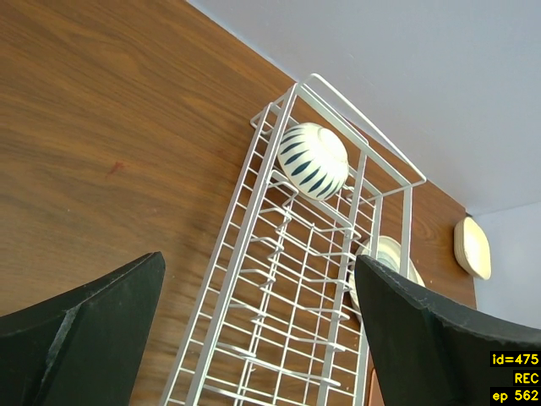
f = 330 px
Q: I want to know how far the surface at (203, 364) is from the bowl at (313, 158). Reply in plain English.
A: Looks like 10.0 inches.
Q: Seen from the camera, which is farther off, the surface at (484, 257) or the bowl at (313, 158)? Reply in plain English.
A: The surface at (484, 257) sits farther back.
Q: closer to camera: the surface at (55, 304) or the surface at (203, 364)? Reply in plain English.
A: That would be the surface at (55, 304).
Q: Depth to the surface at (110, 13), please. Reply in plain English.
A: Its depth is about 15.8 inches.
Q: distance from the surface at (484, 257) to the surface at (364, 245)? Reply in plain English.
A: Just about 18.0 inches.
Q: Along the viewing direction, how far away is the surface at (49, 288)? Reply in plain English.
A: About 11.6 inches.
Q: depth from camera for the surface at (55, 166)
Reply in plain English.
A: I'd estimate 12.7 inches.
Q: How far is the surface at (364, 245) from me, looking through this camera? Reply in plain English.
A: I'd say 23.0 inches.
